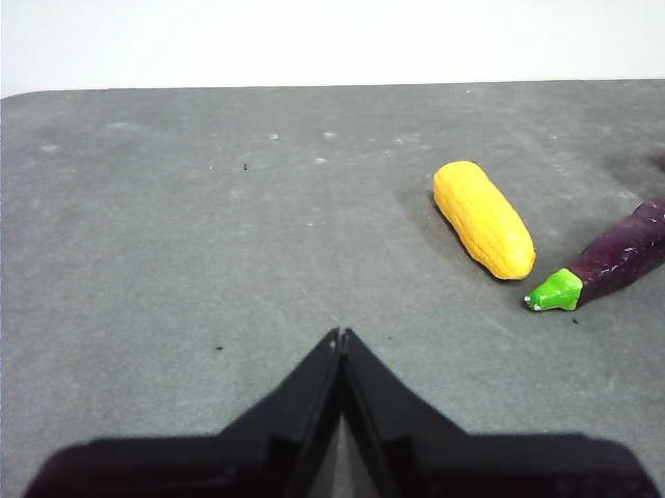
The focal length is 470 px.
Prompt: how far left-right is the eggplant relative to the hand
Response: 7.4 inches right

Prompt: Robot, how far forward along the gripper's pointing direction is the eggplant from your fingertips?
Response: 6.9 inches

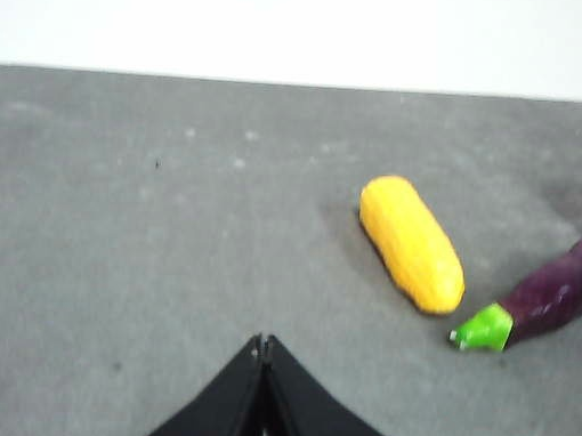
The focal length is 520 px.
Prompt: how far left-right is the eggplant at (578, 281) relative to the hand
Response: 7.8 inches right

Prompt: Robot, how far forward along the gripper's pointing direction is the eggplant from your fingertips?
Response: 7.2 inches

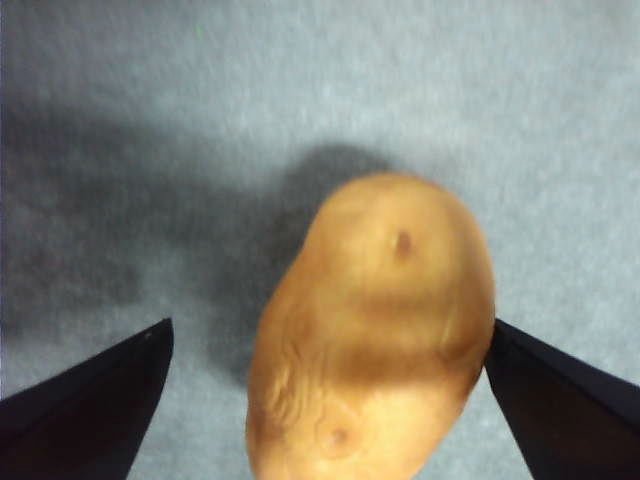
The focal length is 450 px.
Prompt: how far left-right is the potato relative to the hand
Response: 0.4 inches right

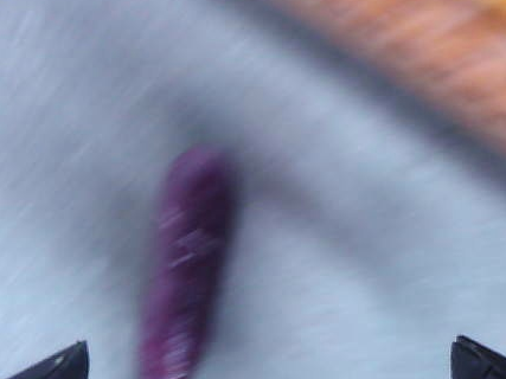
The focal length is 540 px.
Prompt: how far left-right is the slim purple eggplant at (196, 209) relative to the hand
Response: 1.6 inches left

